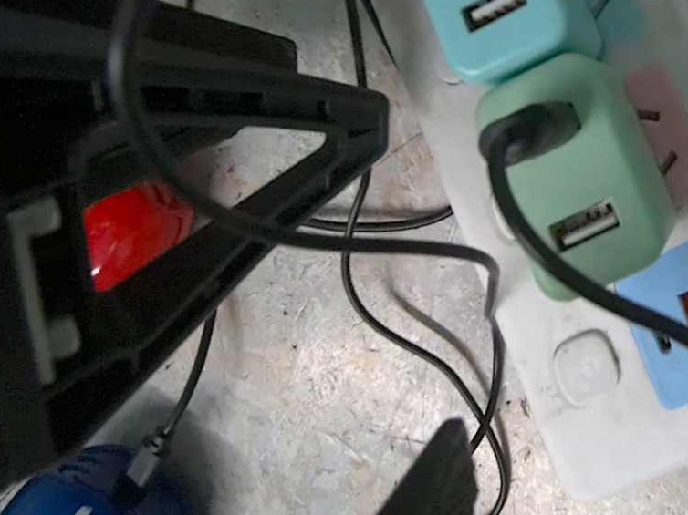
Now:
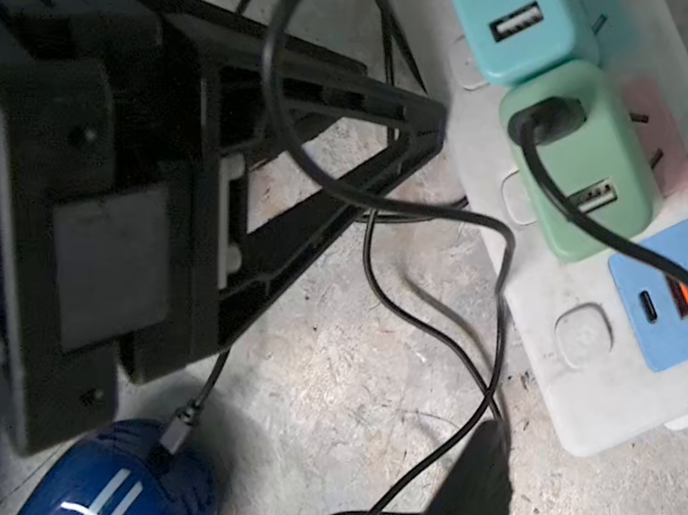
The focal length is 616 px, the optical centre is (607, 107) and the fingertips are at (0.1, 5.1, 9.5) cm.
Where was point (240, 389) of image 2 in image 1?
[216, 411]
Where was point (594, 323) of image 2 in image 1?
[598, 352]
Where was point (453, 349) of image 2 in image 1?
[445, 372]
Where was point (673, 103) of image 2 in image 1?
out of view
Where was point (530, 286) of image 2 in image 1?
[524, 310]
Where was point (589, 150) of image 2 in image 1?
[582, 165]
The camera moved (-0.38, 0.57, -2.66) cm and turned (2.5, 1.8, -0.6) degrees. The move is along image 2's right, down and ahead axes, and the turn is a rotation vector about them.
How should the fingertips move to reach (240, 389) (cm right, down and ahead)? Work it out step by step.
Same point in image 1: (216, 411)
Lens distortion: small
Corrected for the turn = (216, 411) rotated by (-2.5, -1.8, 0.6) degrees = (175, 448)
Shift in x = 175 - 240 = -65 px
Pixels from centre = 175 - 607 = -432 px
Depth = (focal length × move right - pixels from centre × move ahead) / shift = (616 × (-0.38) - (-432) × (-2.66)) / (-65) = (-234.08 - 1149.12) / (-65) = -1383.2 / (-65) = 21.3 cm
Right of the camera ≈ -12.8 cm
Down from the camera ≈ 9.1 cm
From the fingertips = (right, down, depth) - fingertips = (-12.8, 9.1, 21.3) - (0.1, 5.1, 9.5) = (-12.9, 4.0, 11.8) cm
Between the fingers? no
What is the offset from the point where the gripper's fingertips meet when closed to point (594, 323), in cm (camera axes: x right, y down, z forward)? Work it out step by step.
Same point in image 1: (598, 352)
Lens distortion: small
Corrected for the turn = (598, 352) rotated by (-2.5, -1.8, 0.6) degrees = (576, 384)
Shift in y = 384 - 323 = 61 px
Pixels from centre = 384 - 107 = 277 px
Depth = (focal length × move down - pixels from centre × move ahead) / shift = (616 × 0.57 - 277 × (-2.66)) / 61 = (351.12 - (-736.82)) / 61 = 1087.94 / 61 = 17.8 cm
Right of the camera ≈ -0.4 cm
Down from the camera ≈ 5.9 cm
From the fingertips = (right, down, depth) - fingertips = (-0.4, 5.9, 17.8) - (0.1, 5.1, 9.5) = (-0.5, 0.8, 8.3) cm
Between the fingers? no
